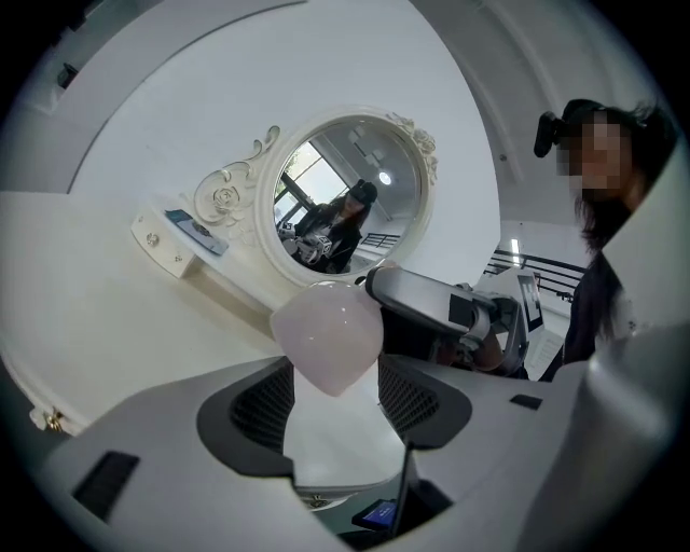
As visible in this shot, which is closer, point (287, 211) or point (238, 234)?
point (238, 234)

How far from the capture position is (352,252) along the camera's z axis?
0.54 metres

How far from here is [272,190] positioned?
365 millimetres

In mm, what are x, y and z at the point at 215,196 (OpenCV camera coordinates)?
(-312, -190, 311)

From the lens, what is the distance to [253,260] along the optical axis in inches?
15.67

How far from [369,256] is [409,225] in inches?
7.78

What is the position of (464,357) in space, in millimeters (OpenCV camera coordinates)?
(106, 73, 115)

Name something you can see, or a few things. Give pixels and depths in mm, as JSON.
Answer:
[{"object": "pale bottle", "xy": [327, 334], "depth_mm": 99}]

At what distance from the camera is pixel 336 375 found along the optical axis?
0.338ft

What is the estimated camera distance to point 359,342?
104 mm

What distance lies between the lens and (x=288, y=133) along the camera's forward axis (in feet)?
1.08

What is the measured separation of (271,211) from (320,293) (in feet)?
1.22

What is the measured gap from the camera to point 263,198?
1.185 ft

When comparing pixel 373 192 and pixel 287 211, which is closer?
pixel 287 211

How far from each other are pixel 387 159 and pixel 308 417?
2.497 feet

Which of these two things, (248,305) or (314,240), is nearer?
(248,305)

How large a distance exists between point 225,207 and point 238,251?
0.382 feet

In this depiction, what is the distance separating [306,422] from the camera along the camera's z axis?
238 millimetres
